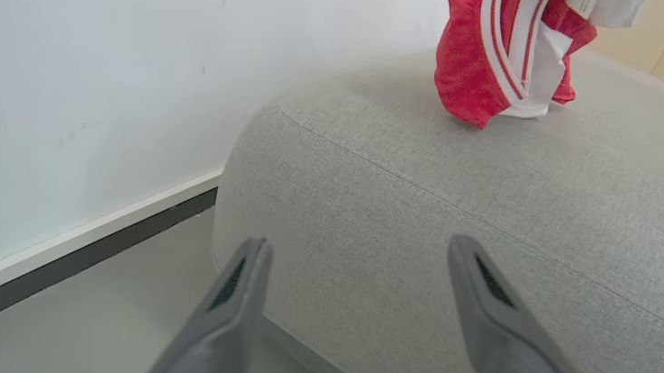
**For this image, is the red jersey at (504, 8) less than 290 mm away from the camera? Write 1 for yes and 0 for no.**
0

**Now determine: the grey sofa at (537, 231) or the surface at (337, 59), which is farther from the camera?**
That's the surface at (337, 59).

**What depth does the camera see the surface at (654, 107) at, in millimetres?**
Estimated at 610 mm.

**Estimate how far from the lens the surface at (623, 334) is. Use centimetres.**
Its depth is about 30.4 cm.

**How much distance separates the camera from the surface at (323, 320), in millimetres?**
Somewhere near 435 mm.

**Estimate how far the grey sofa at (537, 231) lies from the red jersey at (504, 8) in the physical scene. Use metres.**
Close to 0.190 m.

